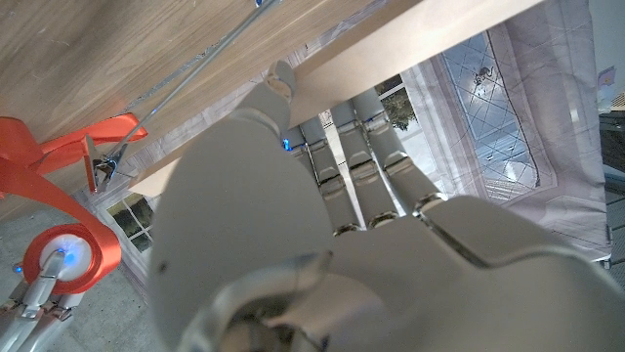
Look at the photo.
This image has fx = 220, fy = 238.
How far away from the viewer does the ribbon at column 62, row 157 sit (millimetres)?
Maybe 397 millimetres.

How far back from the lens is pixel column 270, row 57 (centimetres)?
Its depth is about 53.8 centimetres.

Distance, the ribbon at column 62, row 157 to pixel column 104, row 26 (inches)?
Close to 12.6 inches.

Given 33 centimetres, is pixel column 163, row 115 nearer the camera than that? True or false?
False

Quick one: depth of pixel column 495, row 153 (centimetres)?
58.0 centimetres, roughly.

